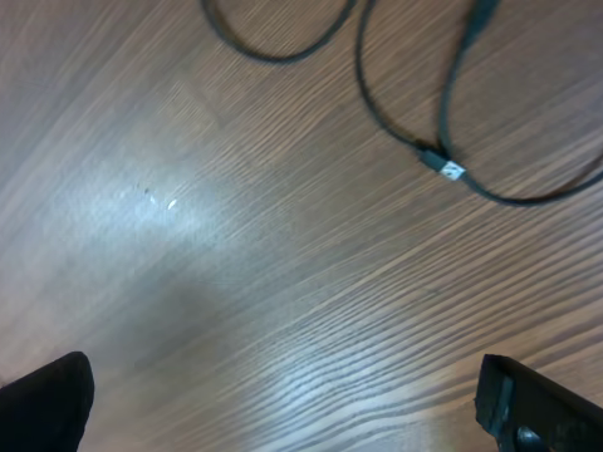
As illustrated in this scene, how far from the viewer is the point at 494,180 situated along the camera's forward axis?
0.947 ft

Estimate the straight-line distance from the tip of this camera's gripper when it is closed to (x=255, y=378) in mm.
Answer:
332

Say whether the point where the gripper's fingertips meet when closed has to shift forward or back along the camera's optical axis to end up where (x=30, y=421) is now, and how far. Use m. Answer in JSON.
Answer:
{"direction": "back", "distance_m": 0.023}

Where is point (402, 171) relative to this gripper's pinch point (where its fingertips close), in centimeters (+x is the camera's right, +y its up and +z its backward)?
(7.7, 7.5, -20.6)

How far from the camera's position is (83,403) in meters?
0.090

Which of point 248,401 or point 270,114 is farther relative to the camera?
point 248,401

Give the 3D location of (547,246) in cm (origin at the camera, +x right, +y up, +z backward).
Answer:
(17.7, -1.5, -29.6)

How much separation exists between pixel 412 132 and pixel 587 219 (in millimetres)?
134

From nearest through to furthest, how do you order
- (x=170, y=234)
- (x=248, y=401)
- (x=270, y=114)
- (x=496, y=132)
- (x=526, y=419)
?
(x=526, y=419), (x=496, y=132), (x=270, y=114), (x=170, y=234), (x=248, y=401)

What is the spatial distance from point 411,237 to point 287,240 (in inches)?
3.94

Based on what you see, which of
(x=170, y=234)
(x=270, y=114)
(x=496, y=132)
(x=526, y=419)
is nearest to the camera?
(x=526, y=419)

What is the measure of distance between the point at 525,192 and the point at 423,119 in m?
0.088

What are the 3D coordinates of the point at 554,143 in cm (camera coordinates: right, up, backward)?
(16.8, 5.5, -27.2)

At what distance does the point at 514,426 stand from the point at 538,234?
0.248 metres

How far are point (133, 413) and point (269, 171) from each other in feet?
1.116

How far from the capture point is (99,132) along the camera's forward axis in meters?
0.346

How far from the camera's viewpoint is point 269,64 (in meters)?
0.296

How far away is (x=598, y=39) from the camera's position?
0.812 ft

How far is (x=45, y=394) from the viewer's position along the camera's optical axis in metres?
0.075

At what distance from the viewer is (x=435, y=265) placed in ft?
1.050

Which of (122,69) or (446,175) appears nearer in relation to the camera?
(446,175)

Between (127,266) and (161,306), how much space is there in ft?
0.168

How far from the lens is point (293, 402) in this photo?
0.403 m

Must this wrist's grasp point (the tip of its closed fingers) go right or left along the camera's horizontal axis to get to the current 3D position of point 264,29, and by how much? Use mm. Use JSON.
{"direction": "left", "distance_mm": 24}

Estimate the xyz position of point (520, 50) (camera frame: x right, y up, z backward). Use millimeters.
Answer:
(138, 111, -259)

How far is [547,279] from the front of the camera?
1.000 feet

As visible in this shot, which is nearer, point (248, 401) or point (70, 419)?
point (70, 419)
